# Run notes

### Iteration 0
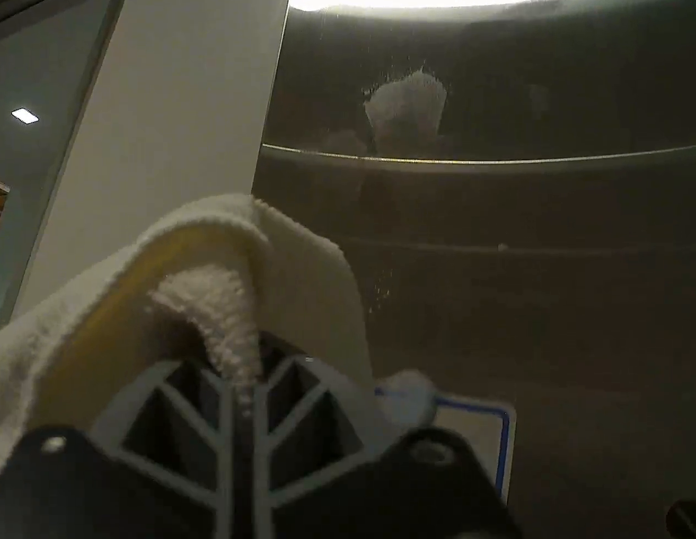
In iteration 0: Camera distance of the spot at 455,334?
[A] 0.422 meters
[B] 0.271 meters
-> B
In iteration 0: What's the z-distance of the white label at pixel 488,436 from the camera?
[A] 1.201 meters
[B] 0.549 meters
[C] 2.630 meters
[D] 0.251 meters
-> D

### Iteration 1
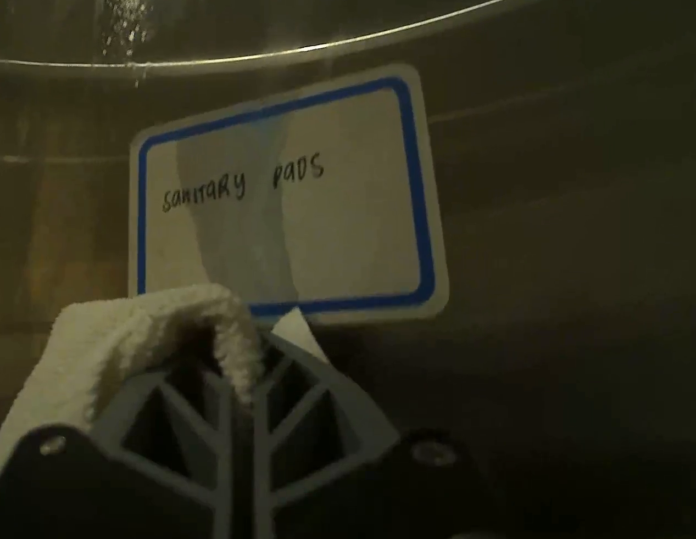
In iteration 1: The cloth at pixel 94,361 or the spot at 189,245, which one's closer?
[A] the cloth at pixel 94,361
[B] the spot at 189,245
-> A

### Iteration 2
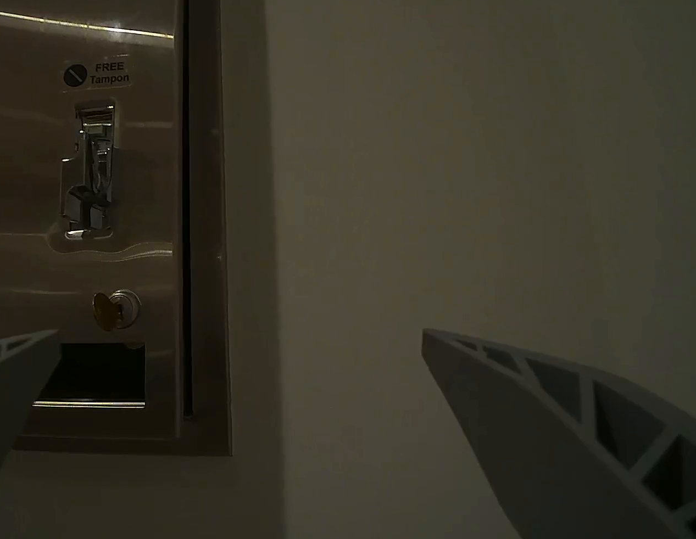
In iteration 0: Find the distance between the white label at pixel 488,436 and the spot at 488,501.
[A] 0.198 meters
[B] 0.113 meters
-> A
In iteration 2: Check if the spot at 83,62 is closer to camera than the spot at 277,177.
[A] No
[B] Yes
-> B
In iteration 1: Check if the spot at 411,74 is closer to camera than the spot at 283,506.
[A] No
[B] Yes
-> A
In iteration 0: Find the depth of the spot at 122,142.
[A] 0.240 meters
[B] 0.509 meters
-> B
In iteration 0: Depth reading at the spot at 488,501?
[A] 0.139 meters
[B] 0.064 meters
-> B
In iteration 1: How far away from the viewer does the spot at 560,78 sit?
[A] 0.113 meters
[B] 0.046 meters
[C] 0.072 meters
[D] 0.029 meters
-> A
